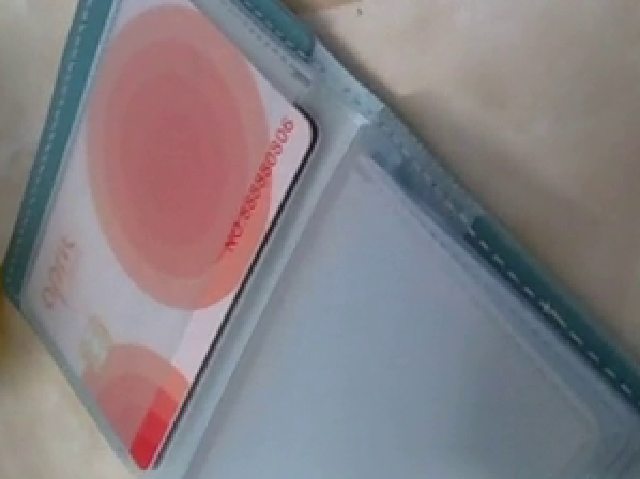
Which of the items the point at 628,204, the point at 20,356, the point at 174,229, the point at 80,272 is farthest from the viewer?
the point at 20,356

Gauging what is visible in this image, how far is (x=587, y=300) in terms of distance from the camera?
0.107 meters

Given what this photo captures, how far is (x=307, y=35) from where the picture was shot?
13.8 centimetres

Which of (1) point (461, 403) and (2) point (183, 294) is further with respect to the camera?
(2) point (183, 294)

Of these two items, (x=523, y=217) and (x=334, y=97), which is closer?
(x=523, y=217)

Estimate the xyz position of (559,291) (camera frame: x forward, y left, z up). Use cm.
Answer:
(10.7, -3.1, -0.7)

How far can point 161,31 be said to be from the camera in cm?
15.8

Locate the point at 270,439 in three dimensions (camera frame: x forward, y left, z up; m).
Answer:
(0.143, 0.008, -0.034)

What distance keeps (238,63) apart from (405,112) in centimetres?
3.2

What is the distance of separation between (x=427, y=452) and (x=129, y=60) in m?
0.094

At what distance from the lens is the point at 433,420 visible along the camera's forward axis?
11.7 cm

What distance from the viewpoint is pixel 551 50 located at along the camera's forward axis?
109 mm

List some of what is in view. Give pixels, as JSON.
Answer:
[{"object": "clear leaves", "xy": [407, 418]}]

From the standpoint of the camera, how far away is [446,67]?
0.400 ft

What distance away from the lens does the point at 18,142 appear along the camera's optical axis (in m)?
0.225

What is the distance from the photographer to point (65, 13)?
0.202 meters

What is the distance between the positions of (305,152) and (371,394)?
0.128ft

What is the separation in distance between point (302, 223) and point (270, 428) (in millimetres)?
35
